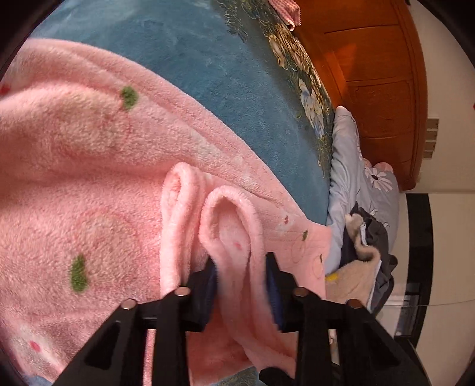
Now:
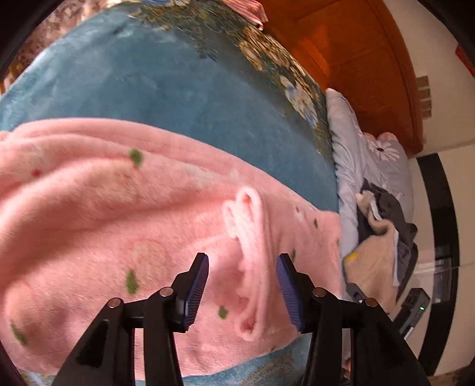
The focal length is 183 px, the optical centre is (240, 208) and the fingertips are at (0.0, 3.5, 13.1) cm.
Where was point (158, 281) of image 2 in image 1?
[116, 279]
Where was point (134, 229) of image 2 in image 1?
[99, 195]
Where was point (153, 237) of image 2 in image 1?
[122, 212]
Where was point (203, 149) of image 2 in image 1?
[211, 121]
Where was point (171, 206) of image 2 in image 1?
[155, 176]
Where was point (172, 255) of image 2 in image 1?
[144, 243]
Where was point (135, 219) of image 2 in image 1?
[103, 183]
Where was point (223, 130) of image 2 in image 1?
[235, 110]
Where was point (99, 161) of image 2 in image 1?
[79, 89]
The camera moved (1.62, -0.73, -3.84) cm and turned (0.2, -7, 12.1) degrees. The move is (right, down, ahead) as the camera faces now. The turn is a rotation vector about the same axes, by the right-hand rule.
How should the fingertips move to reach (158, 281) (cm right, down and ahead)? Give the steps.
Match in image 1: (116, 279)
Lens distortion: too large to triangulate
Depth ≈ 11.8 cm
Right of the camera ≈ -6.1 cm
Down from the camera ≈ 5.4 cm
From the fingertips = (right, down, depth) - fingertips = (-6.1, 5.4, 11.8) - (0.0, 3.5, 13.1) = (-6.1, 1.9, -1.3) cm
Between the fingers? no
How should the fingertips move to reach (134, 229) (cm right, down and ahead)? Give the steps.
Match in image 1: (99, 195)
Lens distortion: too large to triangulate
Depth ≈ 12.0 cm
Right of the camera ≈ -7.9 cm
Down from the camera ≈ 1.6 cm
From the fingertips = (right, down, depth) - fingertips = (-7.9, 1.6, 12.0) - (0.0, 3.5, 13.1) = (-7.9, -1.9, -1.1) cm
Between the fingers? no
